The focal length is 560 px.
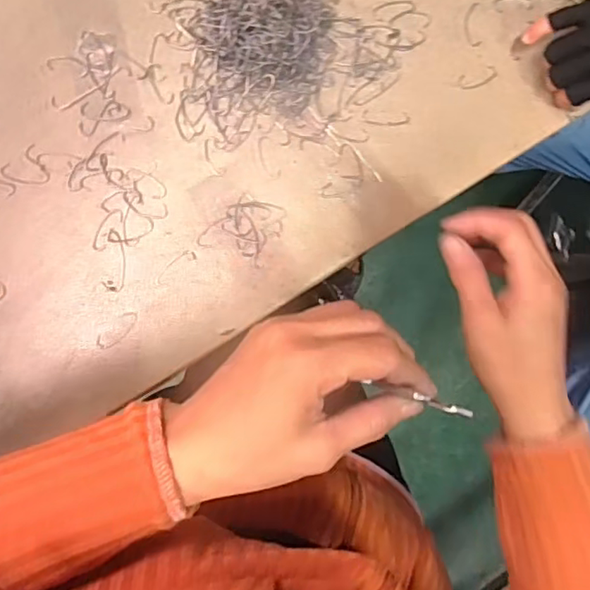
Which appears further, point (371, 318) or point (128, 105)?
point (128, 105)

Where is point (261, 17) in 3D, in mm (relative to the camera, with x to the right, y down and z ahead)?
(-27, -217, 413)

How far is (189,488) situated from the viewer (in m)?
0.263

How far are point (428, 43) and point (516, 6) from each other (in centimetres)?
8.8

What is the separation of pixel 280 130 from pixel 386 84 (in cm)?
10.0

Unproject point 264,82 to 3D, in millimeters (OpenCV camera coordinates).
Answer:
(-25, -176, 444)

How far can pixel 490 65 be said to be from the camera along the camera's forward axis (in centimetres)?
46.5

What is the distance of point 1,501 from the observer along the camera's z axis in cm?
26.2

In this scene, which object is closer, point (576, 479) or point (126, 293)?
point (576, 479)

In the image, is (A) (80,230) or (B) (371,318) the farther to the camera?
(A) (80,230)

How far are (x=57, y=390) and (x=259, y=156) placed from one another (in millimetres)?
249

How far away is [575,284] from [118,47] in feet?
2.862

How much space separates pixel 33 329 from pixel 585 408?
0.661m

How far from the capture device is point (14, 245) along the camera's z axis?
17.70 inches

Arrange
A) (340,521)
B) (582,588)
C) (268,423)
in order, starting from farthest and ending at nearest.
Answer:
(340,521)
(582,588)
(268,423)

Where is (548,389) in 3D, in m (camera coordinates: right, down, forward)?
(0.141, 0.050, 0.318)

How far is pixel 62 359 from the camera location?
0.463 meters

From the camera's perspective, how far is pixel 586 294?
0.991 meters

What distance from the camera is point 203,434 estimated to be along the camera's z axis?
10.28 inches

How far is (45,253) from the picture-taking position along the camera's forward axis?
17.76 inches

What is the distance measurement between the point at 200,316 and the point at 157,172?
0.124 metres

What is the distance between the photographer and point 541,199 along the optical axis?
116.8 cm

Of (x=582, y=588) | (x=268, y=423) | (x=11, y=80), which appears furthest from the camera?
(x=11, y=80)
